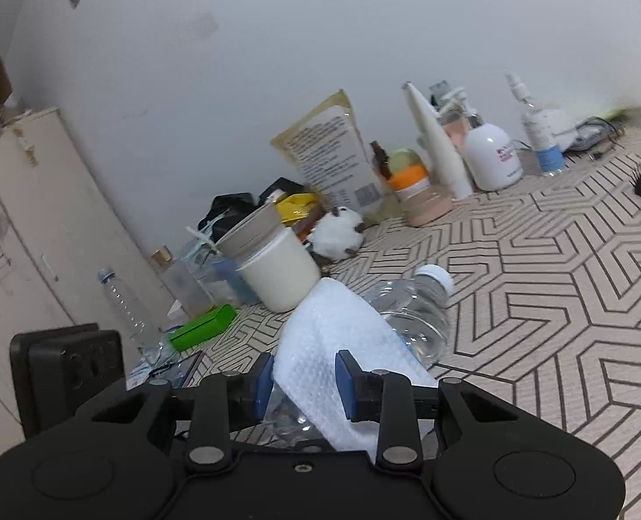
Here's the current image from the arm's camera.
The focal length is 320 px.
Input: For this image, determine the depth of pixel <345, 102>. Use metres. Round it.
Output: approximately 0.49 m
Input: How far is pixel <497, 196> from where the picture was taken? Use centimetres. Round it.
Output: approximately 37 cm
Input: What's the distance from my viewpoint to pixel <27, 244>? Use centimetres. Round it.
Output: approximately 72 cm
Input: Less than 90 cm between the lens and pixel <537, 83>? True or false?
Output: true
